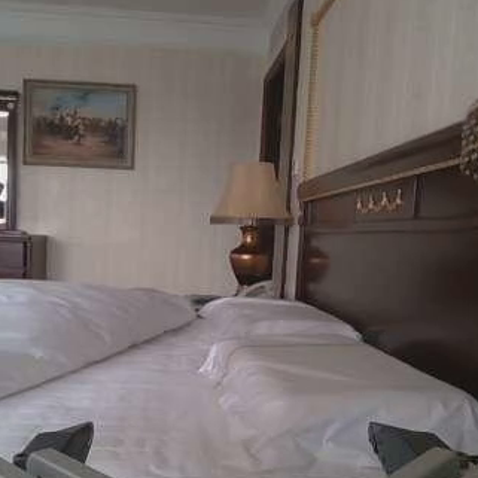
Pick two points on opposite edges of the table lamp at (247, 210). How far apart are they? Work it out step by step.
True span ~ 60.8 cm
Edges: (232, 165), (269, 274)
Span in pixels = sqrt((269 - 232)**2 + (274 - 165)**2) = 115 px
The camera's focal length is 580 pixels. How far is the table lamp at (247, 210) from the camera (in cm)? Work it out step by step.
Distance = focal length * true span / span in pixels = 580 * 60.8 / 115 = 306.6 cm
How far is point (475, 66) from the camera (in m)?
1.264
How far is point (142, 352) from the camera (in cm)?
180.2
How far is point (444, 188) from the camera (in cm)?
130.9
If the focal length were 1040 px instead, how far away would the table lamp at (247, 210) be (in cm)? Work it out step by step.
Distance = focal length * true span / span in pixels = 1040 * 60.8 / 115 = 549.8 cm
